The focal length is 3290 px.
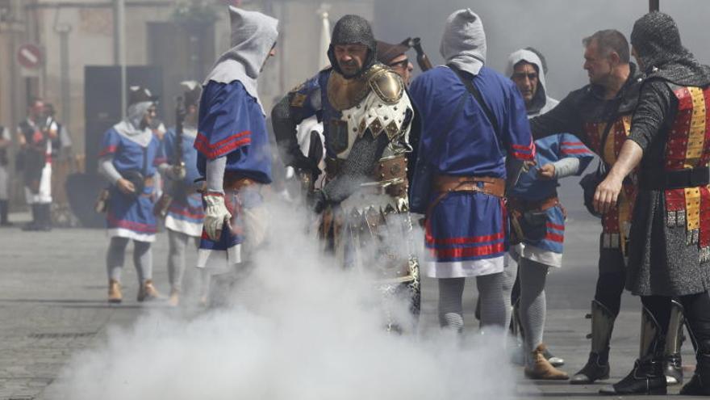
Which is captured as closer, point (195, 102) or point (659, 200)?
point (659, 200)

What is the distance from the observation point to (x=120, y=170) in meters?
25.9

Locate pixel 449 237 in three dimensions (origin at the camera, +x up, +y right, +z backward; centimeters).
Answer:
(-17, 42, -1469)

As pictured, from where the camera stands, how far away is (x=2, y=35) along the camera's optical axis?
69062 mm

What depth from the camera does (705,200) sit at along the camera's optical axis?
48.4ft

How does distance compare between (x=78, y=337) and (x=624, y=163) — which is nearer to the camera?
(x=624, y=163)

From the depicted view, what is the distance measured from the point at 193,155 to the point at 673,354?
956cm

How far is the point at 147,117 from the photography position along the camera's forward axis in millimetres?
26391

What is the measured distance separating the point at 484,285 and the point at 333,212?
1.81 meters

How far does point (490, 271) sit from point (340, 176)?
166 cm

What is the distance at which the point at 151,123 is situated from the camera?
26.7 metres

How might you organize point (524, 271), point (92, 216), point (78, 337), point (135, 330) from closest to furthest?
point (135, 330)
point (524, 271)
point (78, 337)
point (92, 216)

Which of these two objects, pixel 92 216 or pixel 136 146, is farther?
pixel 92 216

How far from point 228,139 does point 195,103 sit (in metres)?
10.7

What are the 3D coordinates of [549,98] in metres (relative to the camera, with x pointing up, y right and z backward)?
(0.56, 1.08, -18.34)

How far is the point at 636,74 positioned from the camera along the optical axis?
15773 millimetres

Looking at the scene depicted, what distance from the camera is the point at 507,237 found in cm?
1496

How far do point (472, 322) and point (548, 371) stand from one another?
16.2ft

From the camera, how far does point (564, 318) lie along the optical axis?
22406 mm

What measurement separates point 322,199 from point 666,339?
2.53 m

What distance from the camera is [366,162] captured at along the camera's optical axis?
43.0ft

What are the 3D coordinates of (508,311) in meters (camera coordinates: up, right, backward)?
(-0.52, 0.71, -15.25)

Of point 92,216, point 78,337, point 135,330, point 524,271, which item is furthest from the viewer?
point 92,216
